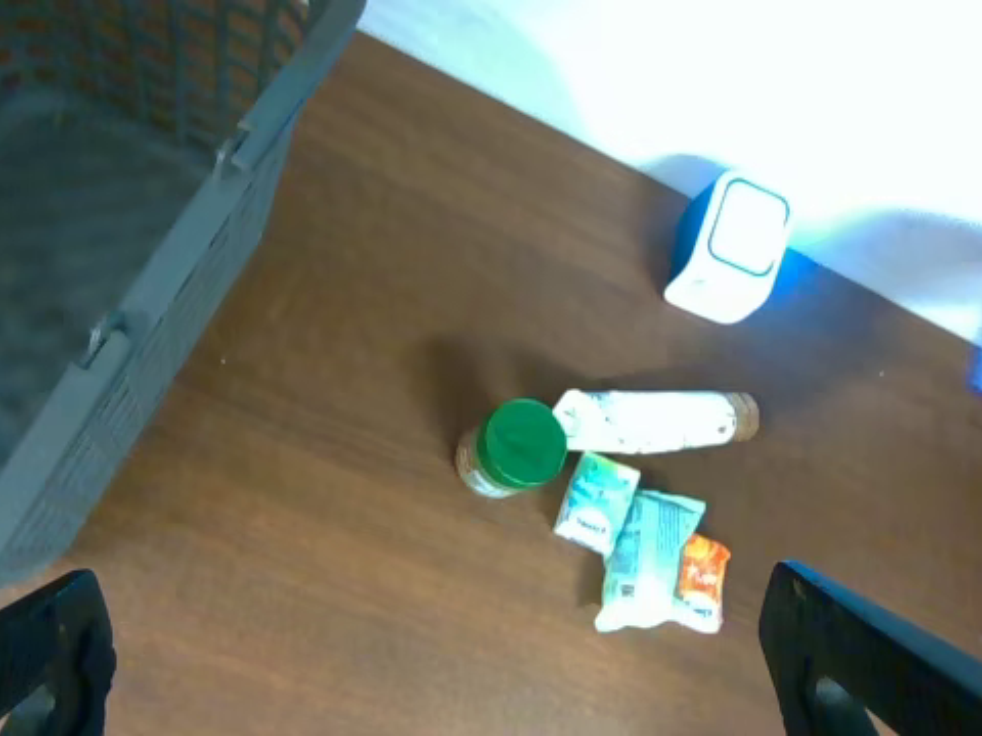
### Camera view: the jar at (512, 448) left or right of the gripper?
right

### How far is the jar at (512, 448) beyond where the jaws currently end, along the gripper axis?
35.4 centimetres

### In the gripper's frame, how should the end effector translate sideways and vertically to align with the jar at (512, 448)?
5.3 centimetres right; 20.2 centimetres down

